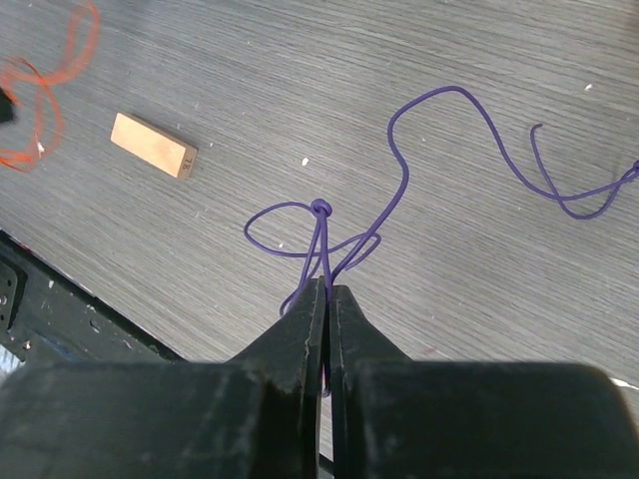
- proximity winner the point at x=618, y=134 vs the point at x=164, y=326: The point at x=618, y=134
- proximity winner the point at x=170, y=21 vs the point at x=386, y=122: The point at x=386, y=122
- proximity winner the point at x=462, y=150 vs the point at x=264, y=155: The point at x=462, y=150
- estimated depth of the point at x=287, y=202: 12.1 inches
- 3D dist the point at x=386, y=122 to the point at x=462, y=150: 2.0 inches
